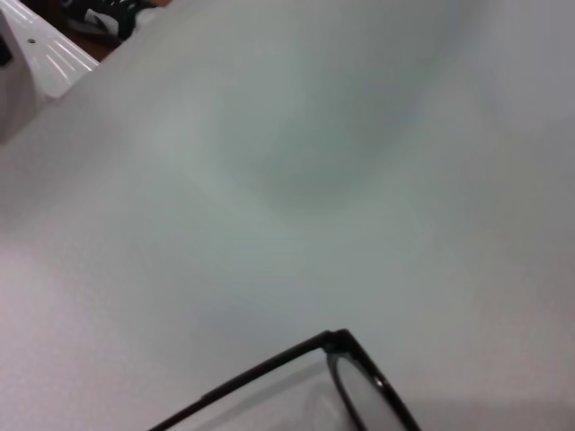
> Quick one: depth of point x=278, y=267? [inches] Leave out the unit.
8.2
